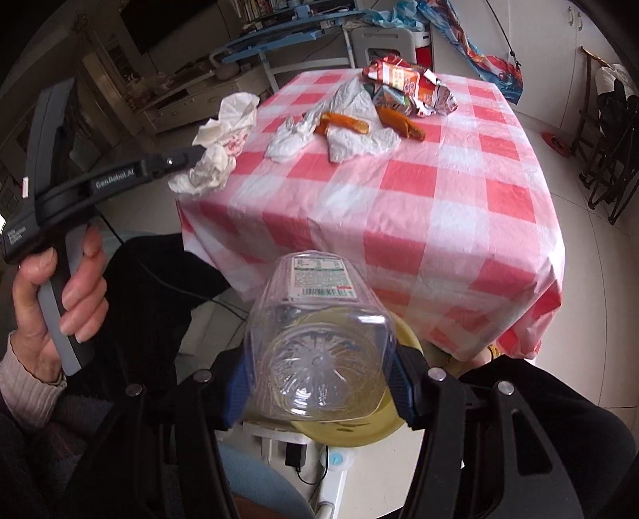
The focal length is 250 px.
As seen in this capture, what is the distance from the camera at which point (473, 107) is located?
285 mm

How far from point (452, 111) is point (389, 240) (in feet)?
0.84

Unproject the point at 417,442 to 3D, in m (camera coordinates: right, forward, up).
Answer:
(0.220, 0.411, -0.390)

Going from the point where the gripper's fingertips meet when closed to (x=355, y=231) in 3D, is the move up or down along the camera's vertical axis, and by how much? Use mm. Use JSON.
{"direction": "up", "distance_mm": 69}

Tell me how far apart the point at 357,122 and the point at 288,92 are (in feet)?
0.90

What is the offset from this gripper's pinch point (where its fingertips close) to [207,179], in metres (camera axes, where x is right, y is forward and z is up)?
(-0.092, 0.047, 0.108)

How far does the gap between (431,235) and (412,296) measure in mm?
99

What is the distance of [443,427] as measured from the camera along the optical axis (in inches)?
2.01

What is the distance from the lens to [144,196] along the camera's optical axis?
1323mm

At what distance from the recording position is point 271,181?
277 millimetres

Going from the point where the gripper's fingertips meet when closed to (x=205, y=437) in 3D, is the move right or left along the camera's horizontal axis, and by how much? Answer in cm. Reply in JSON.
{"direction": "left", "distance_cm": 3.1}

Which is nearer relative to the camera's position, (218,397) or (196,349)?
(218,397)

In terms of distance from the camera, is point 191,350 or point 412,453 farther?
point 191,350

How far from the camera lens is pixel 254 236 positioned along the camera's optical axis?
0.30 metres

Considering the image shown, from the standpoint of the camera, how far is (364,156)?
0.26m

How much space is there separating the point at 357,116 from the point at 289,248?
20.3cm

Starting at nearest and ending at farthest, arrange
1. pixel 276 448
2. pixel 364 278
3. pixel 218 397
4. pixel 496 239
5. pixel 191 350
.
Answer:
pixel 218 397 → pixel 496 239 → pixel 364 278 → pixel 276 448 → pixel 191 350

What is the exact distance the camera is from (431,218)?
0.20 meters

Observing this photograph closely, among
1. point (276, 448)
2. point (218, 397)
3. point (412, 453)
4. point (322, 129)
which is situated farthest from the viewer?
point (276, 448)

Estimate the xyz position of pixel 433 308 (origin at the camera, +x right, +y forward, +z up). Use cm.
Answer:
(13.9, 27.2, -5.0)

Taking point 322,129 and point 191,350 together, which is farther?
point 191,350

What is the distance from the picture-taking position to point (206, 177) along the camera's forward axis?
0.577ft

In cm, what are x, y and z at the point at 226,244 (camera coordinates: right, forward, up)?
(-14.8, 37.3, 3.7)

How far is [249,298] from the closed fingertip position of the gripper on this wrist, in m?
0.38

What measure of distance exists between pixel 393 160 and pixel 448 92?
16.4 centimetres

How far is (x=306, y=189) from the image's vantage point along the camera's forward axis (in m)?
0.25

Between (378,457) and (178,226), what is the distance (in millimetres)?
1164
